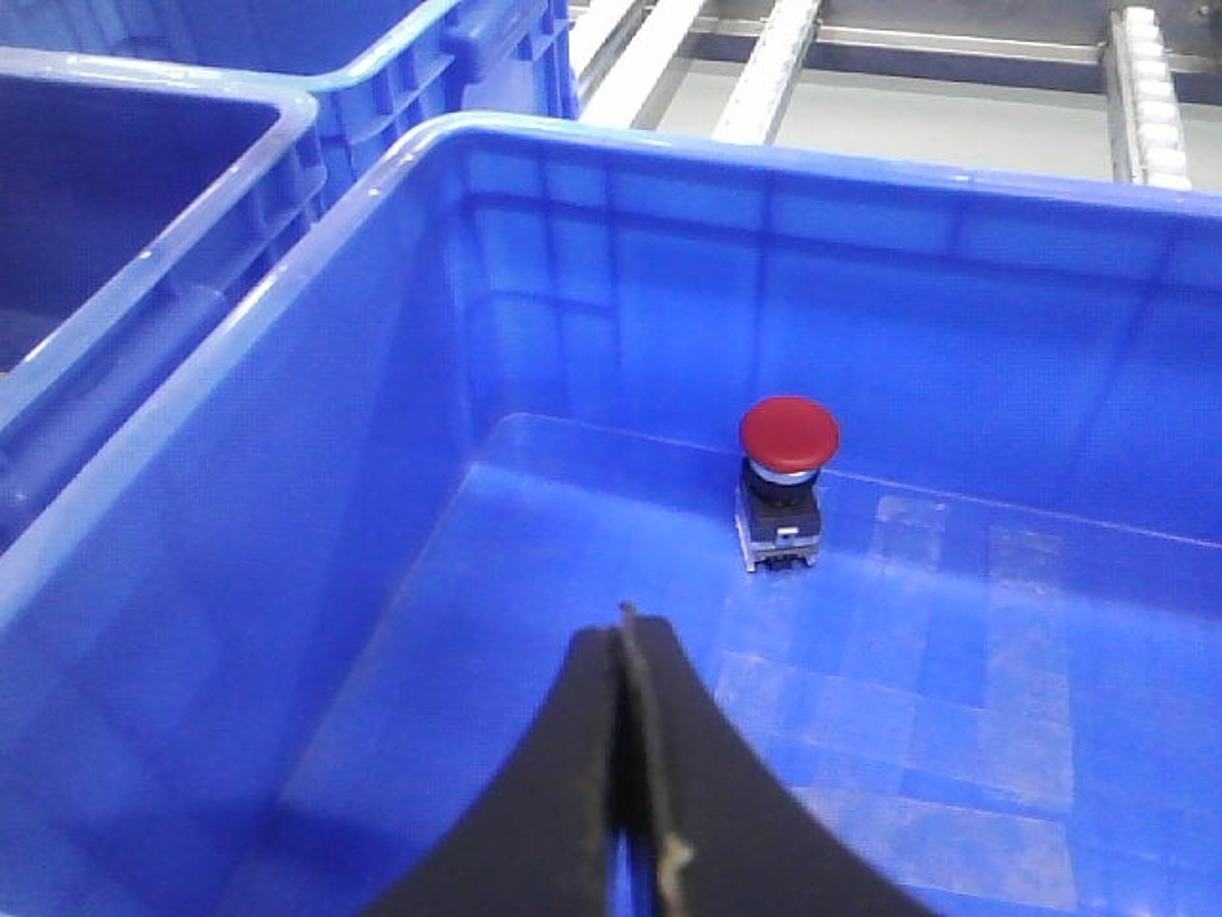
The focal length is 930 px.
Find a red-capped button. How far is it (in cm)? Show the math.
Position in the image: (787, 434)
Endpoints: (739, 434), (839, 434)
Apparent span = 839 - 739 = 100 px
Real span ≈ 3.7 cm
Depth = focal length * real span / apparent span = 930 * 3.7 / 100 = 34.4 cm
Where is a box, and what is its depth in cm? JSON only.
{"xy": [294, 610], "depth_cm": 31.8}
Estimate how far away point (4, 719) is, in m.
0.210
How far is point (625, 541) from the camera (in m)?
0.408
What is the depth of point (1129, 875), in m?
0.303
